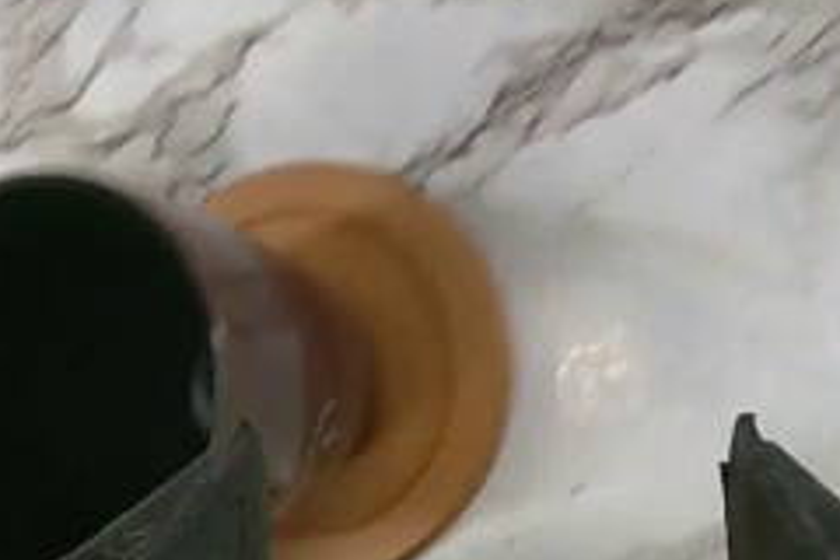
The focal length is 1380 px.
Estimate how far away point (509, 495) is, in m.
0.287
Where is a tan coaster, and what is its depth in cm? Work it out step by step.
Position in the image: (369, 236)
Edge pixels: (340, 167), (408, 556)
Apparent size = sqrt((408 - 340)**2 + (556 - 167)**2) = 395 px
Actual size ~ 8.3 cm
Depth = focal length * actual size / apparent size = 1380 * 8.3 / 395 = 29.0 cm
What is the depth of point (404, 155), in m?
0.297
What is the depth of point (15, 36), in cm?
32.5
